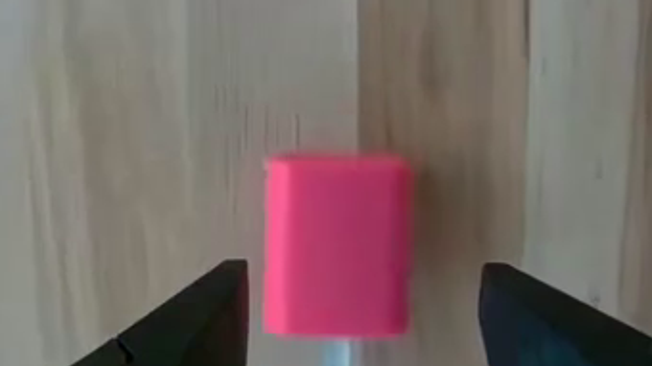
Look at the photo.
Prompt: Quick check: width of the pink block? I need it in mm. Just the number.
Response: 31

